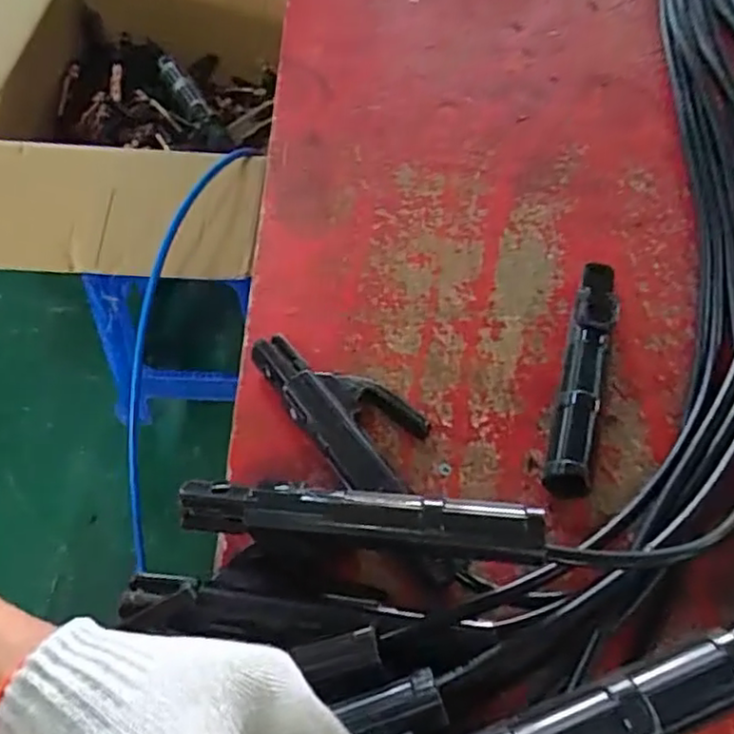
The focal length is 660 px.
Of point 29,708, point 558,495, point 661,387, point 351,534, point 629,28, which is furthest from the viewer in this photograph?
point 629,28

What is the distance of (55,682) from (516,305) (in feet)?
1.257

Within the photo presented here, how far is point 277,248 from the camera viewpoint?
529 mm

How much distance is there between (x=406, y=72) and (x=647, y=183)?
0.880 ft

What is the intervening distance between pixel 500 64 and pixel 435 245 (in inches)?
10.75

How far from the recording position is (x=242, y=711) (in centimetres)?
23.2

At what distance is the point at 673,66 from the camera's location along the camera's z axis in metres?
0.675

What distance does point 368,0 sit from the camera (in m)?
0.756

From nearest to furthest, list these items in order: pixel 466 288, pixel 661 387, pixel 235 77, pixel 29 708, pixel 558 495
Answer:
1. pixel 29 708
2. pixel 558 495
3. pixel 661 387
4. pixel 466 288
5. pixel 235 77

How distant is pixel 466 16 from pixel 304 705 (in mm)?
722

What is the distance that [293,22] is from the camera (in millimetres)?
710

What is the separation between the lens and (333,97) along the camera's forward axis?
2.107 feet

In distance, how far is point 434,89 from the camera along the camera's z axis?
65.4cm

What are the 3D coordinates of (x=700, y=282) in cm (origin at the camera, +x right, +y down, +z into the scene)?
(25.8, -6.5, 51.3)

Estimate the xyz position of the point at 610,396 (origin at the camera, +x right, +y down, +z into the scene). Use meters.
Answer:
(0.167, 0.020, 0.453)

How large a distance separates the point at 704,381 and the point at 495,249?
183 mm

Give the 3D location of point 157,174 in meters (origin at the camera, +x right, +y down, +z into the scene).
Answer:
(-0.238, -0.218, 0.750)

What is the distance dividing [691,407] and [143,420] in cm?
104.8

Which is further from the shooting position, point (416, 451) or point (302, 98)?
point (302, 98)

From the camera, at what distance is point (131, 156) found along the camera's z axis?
74.2 cm

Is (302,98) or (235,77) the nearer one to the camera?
(302,98)

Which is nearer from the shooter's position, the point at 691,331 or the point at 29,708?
the point at 29,708

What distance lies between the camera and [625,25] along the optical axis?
2.365 ft
